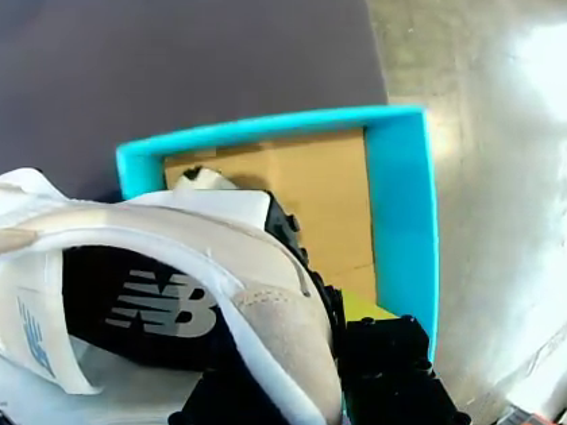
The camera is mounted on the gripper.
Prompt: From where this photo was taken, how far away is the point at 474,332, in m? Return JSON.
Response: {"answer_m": 1.63}

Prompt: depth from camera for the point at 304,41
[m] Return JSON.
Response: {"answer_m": 0.35}

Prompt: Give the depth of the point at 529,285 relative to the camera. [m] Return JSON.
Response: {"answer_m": 1.71}

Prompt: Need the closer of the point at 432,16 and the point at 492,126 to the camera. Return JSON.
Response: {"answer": "point at 432,16"}

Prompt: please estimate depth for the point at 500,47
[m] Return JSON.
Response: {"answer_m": 1.25}

